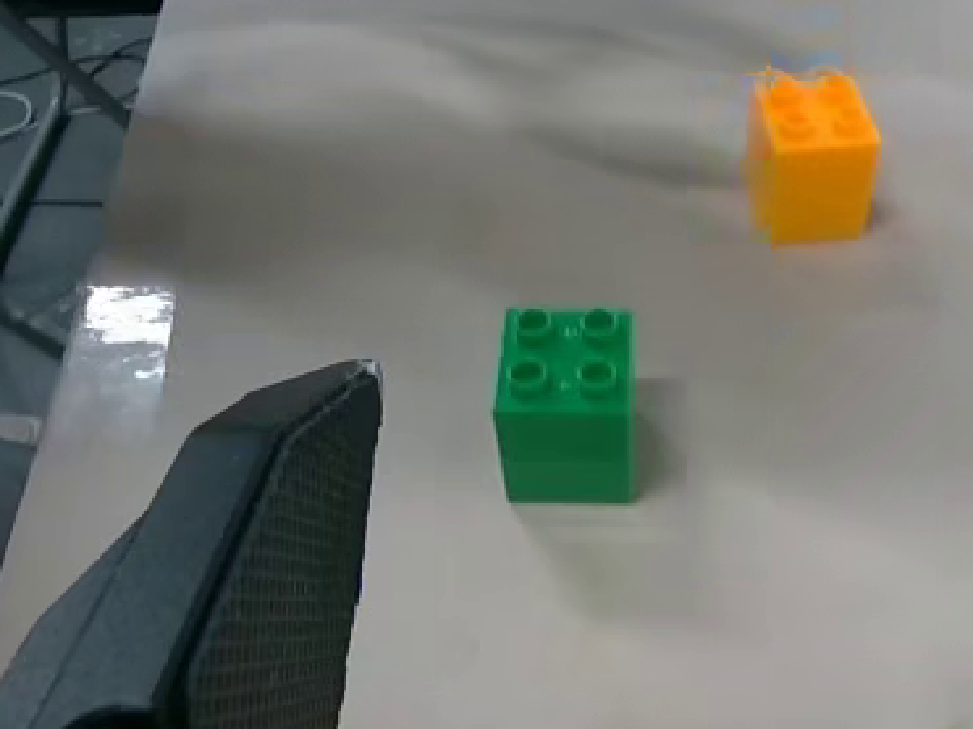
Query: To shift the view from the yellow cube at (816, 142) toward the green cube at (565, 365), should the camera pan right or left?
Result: left
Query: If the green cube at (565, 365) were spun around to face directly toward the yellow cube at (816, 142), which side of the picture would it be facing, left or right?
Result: right
